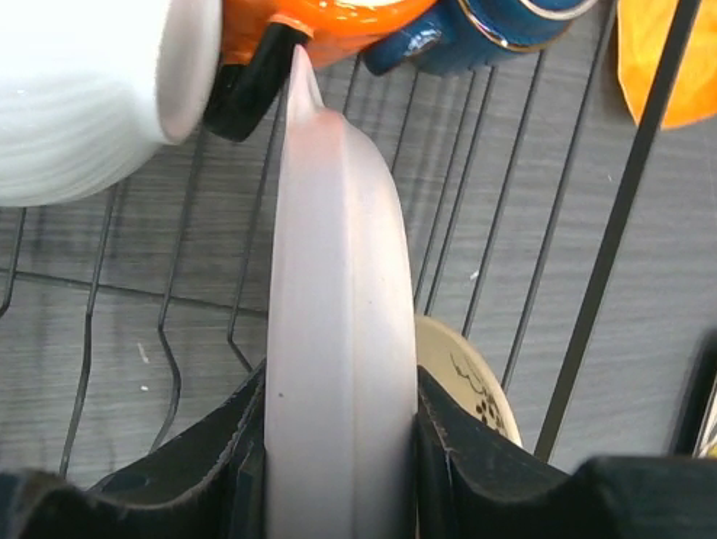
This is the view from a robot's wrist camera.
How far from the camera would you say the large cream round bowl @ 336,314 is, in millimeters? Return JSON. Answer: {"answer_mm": 107}
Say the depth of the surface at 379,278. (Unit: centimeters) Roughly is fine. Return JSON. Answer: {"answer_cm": 12}
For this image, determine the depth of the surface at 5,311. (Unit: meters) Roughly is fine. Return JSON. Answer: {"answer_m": 0.24}
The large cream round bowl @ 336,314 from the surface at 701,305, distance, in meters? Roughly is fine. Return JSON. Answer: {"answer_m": 0.41}
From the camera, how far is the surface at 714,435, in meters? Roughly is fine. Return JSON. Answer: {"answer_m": 0.43}
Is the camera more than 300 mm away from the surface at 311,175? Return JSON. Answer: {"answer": false}
